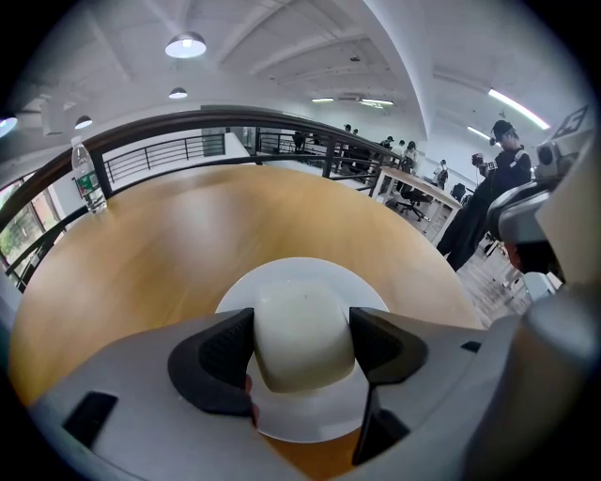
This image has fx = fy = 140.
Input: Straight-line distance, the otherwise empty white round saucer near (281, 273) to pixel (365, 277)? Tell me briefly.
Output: Somewhere around 0.098 m.
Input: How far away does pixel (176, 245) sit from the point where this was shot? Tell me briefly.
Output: About 0.152 m.
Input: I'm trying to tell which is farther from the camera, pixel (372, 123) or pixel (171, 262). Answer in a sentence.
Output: Pixel (372, 123) is the more distant one.
